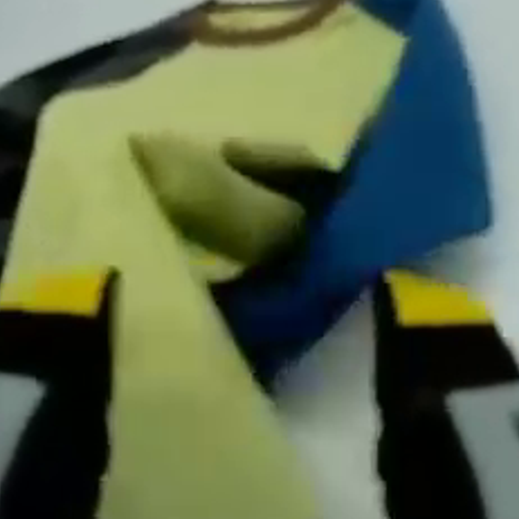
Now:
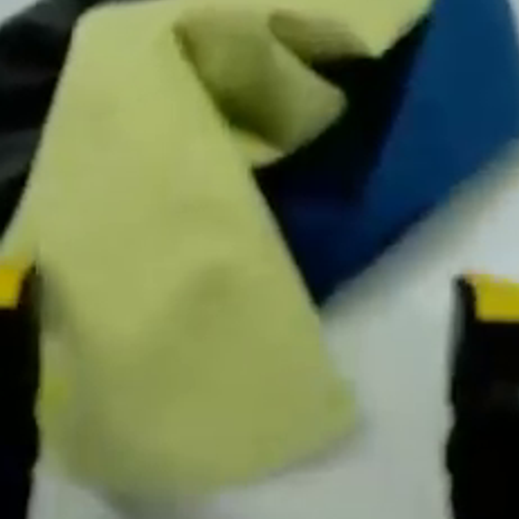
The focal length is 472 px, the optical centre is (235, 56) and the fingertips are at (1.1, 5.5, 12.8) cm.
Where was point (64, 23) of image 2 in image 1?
[29, 109]
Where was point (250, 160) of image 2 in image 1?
[206, 275]
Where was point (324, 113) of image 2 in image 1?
[280, 226]
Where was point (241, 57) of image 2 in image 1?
[196, 179]
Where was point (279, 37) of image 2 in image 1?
[232, 163]
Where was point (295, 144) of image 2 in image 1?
[252, 258]
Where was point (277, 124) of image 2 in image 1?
[233, 239]
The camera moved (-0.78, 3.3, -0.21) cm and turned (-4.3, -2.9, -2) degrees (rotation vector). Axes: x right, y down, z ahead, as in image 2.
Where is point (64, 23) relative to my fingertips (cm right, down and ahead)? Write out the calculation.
Match in image 1: (29, 109)
Lens distortion: too large to triangulate
Depth by eye: about 33.0 cm
Right of the camera: about -12.6 cm
Down from the camera: about -2.4 cm
From the fingertips = (right, down, depth) - fingertips = (-12.6, -2.4, 33.0) - (1.1, 5.5, 12.8) = (-13.7, -7.9, 20.2) cm
Would the fingertips close on that exact spot? no
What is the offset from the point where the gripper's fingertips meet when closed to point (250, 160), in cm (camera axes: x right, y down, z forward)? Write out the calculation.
Match in image 1: (206, 275)
Lens distortion: too large to triangulate
Depth by eye: about 17.8 cm
Right of the camera = (x - centre x) * depth / focal length = (250 - 235) * 17.8 / 472 = 0.6 cm
Down from the camera = (y - centre y) * depth / focal length = (160 - 56) * 17.8 / 472 = 3.9 cm
From the fingertips = (right, down, depth) - fingertips = (0.6, 3.9, 17.8) - (1.1, 5.5, 12.8) = (-0.5, -1.6, 5.0) cm
Would the fingertips close on that exact spot? no
